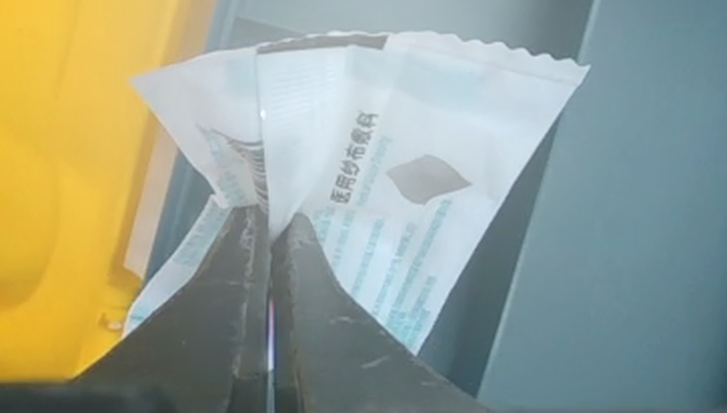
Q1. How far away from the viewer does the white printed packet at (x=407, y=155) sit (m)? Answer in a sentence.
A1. It's roughly 0.133 m from the lens.

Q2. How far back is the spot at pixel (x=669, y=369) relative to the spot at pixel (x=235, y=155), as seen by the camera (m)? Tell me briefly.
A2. Around 0.098 m, I think.

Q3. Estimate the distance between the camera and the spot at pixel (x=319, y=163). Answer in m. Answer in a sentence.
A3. Its depth is about 0.131 m.

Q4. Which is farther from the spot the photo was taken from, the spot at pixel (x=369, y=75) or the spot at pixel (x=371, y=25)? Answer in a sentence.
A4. The spot at pixel (x=371, y=25) is further away.

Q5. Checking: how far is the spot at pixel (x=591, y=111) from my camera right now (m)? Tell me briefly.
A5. Roughly 0.212 m.

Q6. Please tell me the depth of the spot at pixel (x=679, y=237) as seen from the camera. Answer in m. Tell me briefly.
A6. Maybe 0.221 m.

